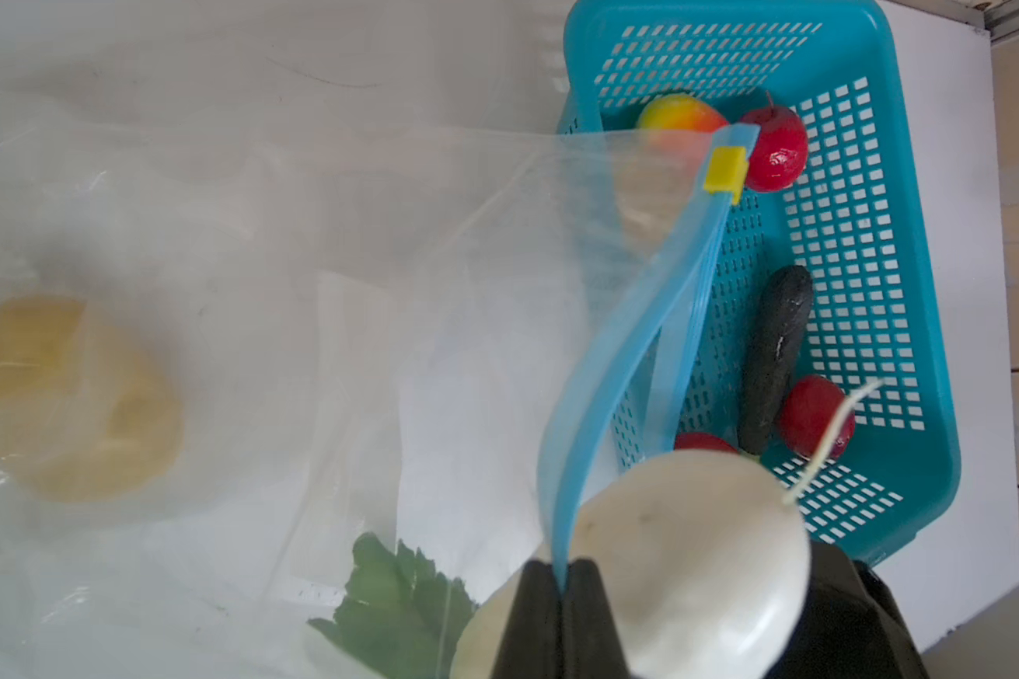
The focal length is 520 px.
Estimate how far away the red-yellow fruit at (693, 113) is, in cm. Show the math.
Actual span ≈ 5.6 cm
Opposite edges: (644, 110), (721, 115)
Span in pixels = sqrt((721 - 644)^2 + (115 - 110)^2) = 77 px
Depth = focal length * actual span / span in pixels = 520 * 5.6 / 77 = 37.8 cm
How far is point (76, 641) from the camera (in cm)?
25.7
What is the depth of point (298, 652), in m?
0.297
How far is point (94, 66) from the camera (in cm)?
26.9
